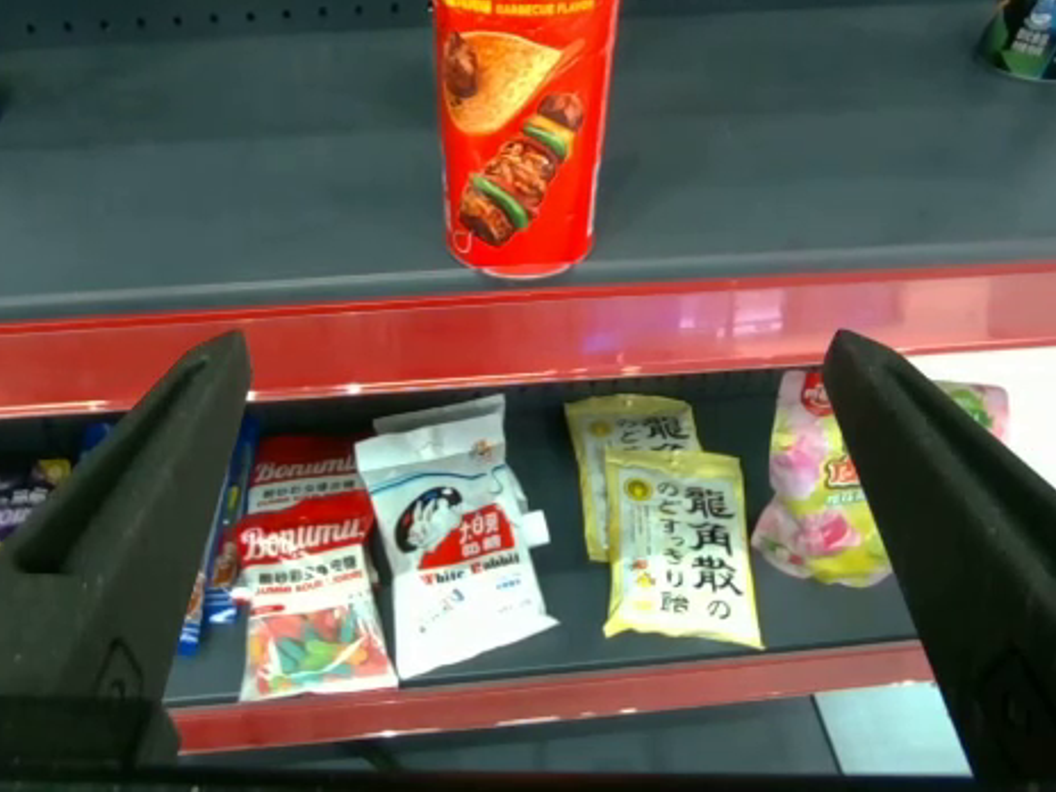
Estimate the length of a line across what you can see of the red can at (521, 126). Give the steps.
True size ~ 5.9 cm
Endpoints: (442, 126), (604, 126)
Size in pixels = 604 - 442 = 162 px
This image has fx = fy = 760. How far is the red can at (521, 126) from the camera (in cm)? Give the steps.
Depth = focal length * true size / size in pixels = 760 * 5.9 / 162 = 27.7 cm
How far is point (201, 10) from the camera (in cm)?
51.4
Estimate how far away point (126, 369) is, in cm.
31.2
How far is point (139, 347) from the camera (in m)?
0.308
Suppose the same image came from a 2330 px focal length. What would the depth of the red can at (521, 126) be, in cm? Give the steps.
Depth = focal length * true size / size in pixels = 2330 * 5.9 / 162 = 84.9 cm
